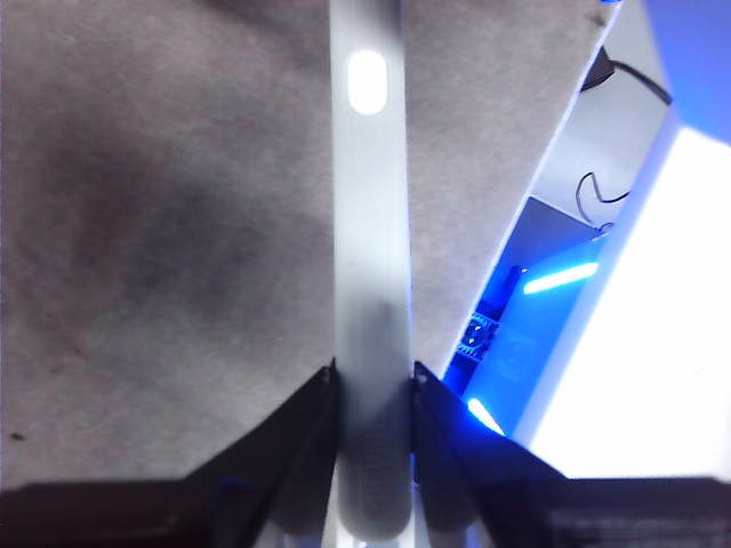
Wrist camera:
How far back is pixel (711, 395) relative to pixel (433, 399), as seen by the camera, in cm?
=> Roughly 14.6 centimeters
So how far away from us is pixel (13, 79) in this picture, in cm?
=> Roughly 22.7 centimeters
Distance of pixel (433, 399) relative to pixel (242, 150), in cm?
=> Roughly 16.5 centimeters
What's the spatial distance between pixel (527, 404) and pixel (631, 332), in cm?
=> Roughly 6.1 centimeters
